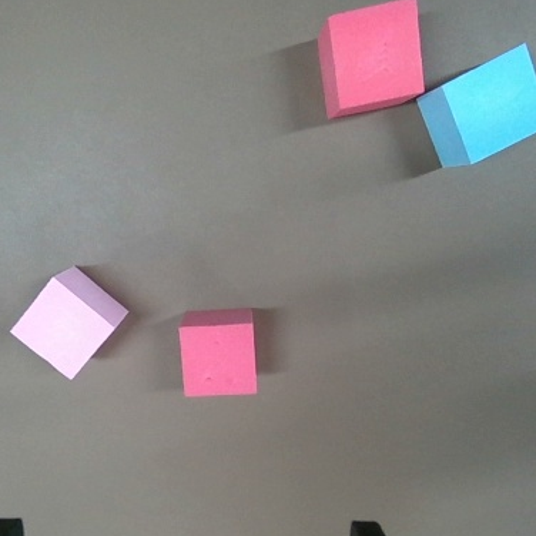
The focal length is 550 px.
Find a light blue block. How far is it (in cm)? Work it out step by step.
Pixel: (488, 109)
Opposite edges: (467, 71), (505, 148)
Size in the image = sqrt((505 - 467)^2 + (148 - 71)^2) = 86 px
Actual size: about 6.0 cm
Depth = focal length * actual size / size in the image = 550 * 6.0 / 86 = 38.4 cm
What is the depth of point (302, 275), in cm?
48.5
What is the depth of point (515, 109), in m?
0.385
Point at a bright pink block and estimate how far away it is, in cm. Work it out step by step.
Pixel: (218, 337)
Opposite edges: (182, 354), (254, 351)
Size in the image = sqrt((254 - 182)^2 + (354 - 351)^2) = 72 px
Actual size: about 5.9 cm
Depth = focal length * actual size / size in the image = 550 * 5.9 / 72 = 45.1 cm
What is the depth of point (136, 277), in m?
0.492
